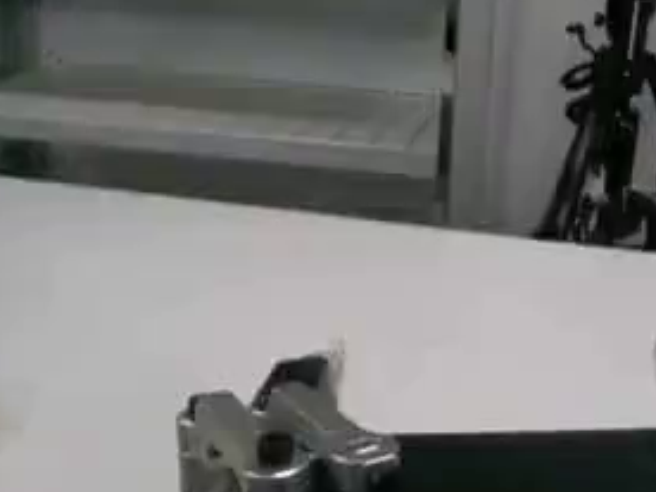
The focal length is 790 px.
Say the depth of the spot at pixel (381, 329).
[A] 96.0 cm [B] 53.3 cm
B
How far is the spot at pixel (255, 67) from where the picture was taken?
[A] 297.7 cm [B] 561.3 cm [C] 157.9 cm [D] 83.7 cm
C
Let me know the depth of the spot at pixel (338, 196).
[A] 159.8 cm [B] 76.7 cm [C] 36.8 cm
A
